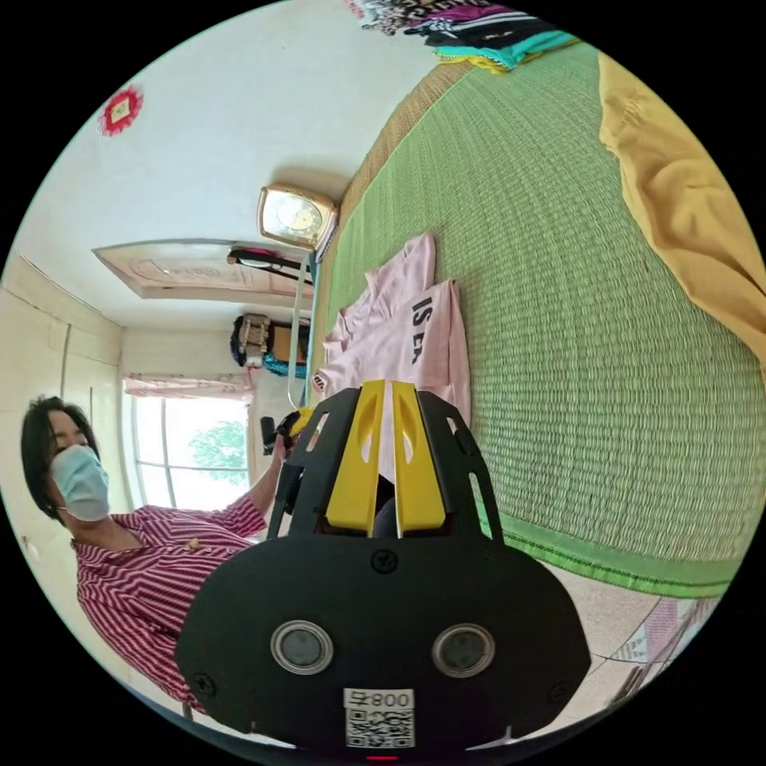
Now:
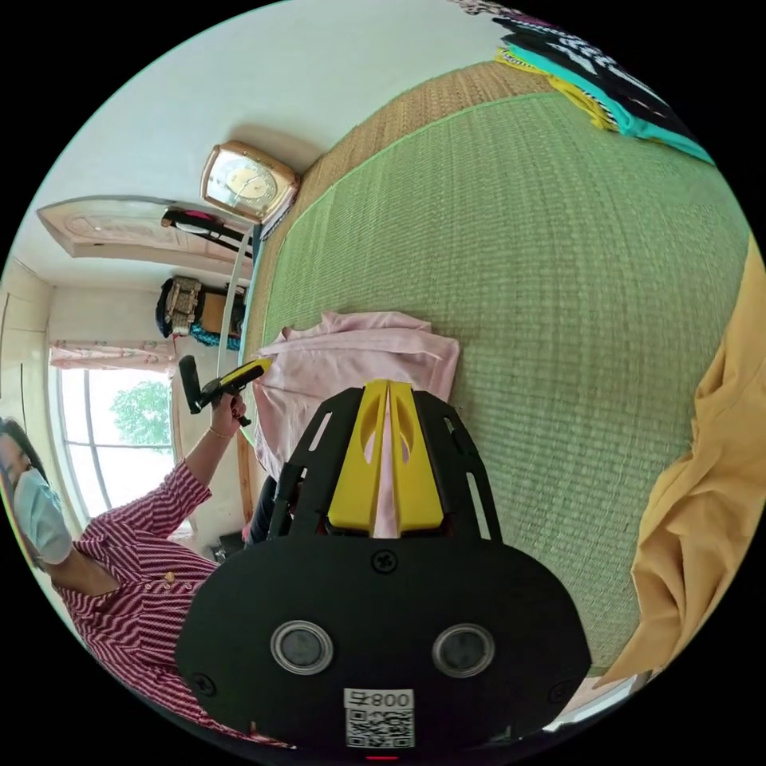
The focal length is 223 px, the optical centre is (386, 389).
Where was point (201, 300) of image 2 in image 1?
[271, 333]
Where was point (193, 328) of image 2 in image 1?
[266, 358]
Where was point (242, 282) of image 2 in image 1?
[304, 313]
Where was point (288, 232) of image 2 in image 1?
[337, 248]
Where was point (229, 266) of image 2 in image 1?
[292, 299]
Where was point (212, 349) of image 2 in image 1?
[284, 379]
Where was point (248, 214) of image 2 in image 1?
[302, 243]
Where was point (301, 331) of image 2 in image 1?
[353, 303]
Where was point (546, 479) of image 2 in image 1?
[541, 269]
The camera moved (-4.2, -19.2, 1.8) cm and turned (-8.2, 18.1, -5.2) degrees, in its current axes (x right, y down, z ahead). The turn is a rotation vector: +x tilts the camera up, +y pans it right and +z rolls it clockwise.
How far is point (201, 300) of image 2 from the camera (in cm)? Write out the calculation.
Match in image 1: (271, 333)
Lens distortion: too large to triangulate
Depth ≈ 167.6 cm
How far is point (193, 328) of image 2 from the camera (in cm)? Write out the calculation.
Match in image 1: (266, 358)
Lens distortion: too large to triangulate
Depth ≈ 169.6 cm
